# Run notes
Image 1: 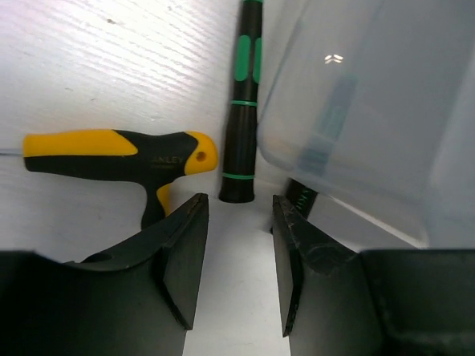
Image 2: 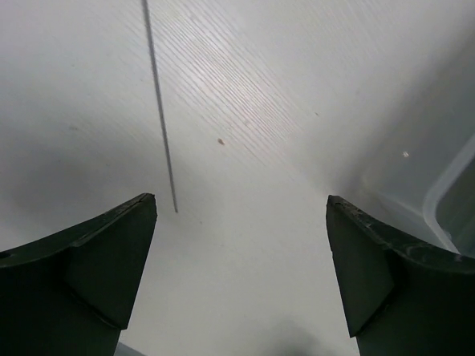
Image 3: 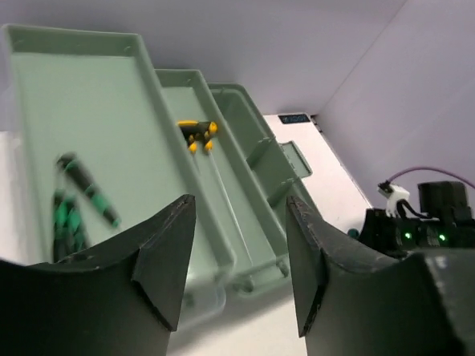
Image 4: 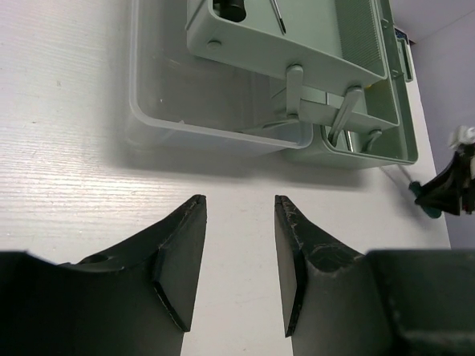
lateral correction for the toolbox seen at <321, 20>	Right.
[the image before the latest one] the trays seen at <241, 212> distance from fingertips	34.1cm.
